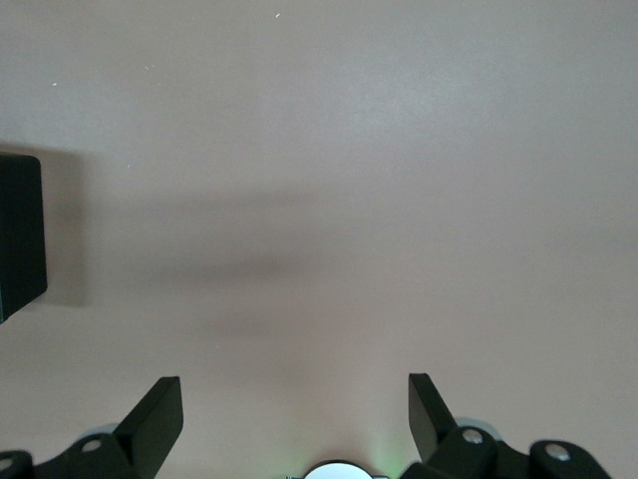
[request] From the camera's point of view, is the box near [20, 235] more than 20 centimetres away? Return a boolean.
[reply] True
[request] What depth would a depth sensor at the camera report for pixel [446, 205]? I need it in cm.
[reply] 57.9 centimetres
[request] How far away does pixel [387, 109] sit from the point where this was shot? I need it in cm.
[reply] 54.7 centimetres
